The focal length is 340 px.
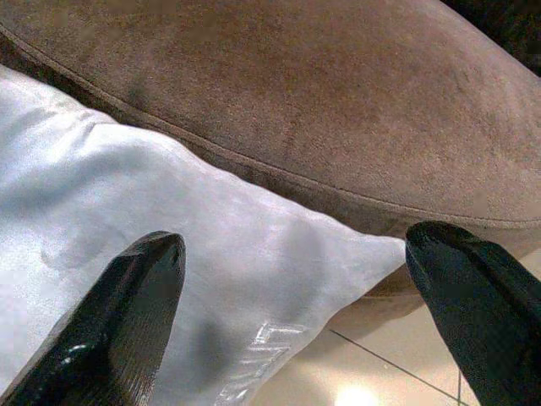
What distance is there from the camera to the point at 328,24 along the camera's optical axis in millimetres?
263

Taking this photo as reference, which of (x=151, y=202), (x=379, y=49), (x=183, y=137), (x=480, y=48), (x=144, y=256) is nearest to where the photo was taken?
(x=144, y=256)

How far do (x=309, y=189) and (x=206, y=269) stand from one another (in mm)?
98

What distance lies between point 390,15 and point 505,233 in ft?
0.69

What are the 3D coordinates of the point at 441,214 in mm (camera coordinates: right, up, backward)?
(124, -12, -245)

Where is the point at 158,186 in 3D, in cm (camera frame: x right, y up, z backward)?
(-5.3, 0.5, -16.4)

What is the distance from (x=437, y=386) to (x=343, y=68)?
517mm

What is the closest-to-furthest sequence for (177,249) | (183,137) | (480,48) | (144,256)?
(144,256)
(177,249)
(183,137)
(480,48)

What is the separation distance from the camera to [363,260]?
17.8cm

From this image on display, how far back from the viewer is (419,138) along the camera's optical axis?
23.4 centimetres

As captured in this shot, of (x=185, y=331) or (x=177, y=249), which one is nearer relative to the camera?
(x=177, y=249)

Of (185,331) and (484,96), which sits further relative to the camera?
(484,96)

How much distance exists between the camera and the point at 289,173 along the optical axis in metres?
0.23

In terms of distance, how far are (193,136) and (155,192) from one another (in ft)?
0.24

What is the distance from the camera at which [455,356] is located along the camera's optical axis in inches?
3.27

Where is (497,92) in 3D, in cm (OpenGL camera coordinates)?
(19.0, 8.7, -28.2)

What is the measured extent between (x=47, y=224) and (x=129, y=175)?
0.04m

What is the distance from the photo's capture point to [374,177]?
228mm

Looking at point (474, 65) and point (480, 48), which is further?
point (480, 48)

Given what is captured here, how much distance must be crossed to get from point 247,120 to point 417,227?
0.482ft

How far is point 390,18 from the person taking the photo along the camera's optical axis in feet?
0.98

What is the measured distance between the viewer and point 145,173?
0.542ft

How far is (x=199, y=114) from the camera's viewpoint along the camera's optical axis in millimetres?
223
